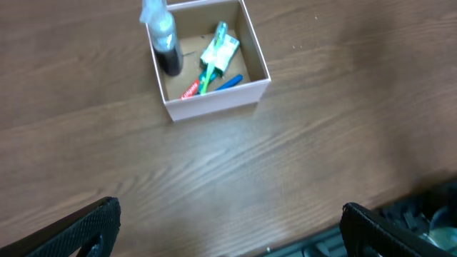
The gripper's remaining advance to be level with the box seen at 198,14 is 437 mm.
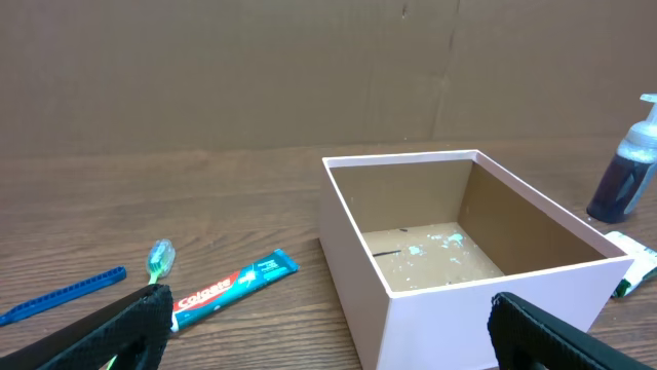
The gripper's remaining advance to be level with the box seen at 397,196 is 275 mm.
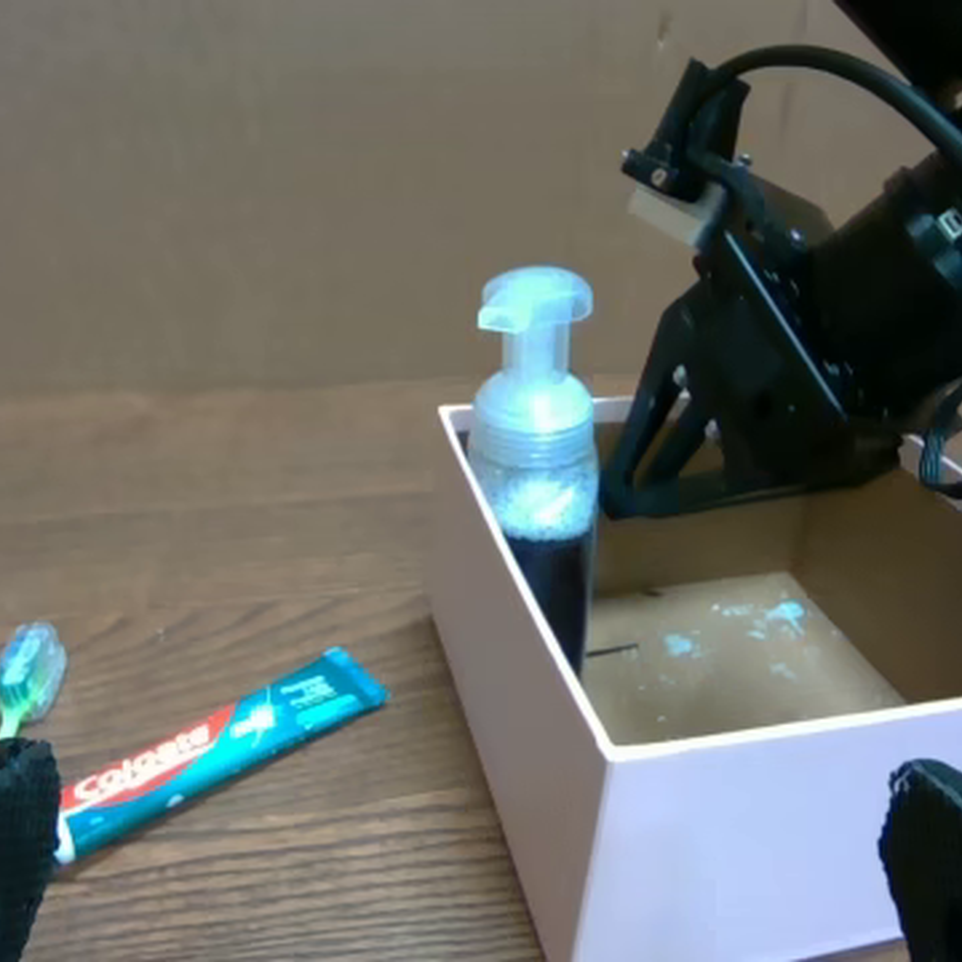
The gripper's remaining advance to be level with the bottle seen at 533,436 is 191 mm.
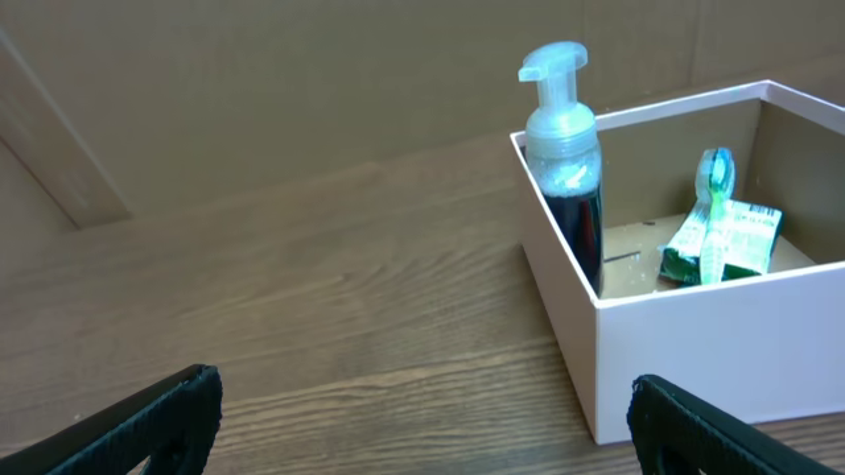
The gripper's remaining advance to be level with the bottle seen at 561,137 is 182 mm.
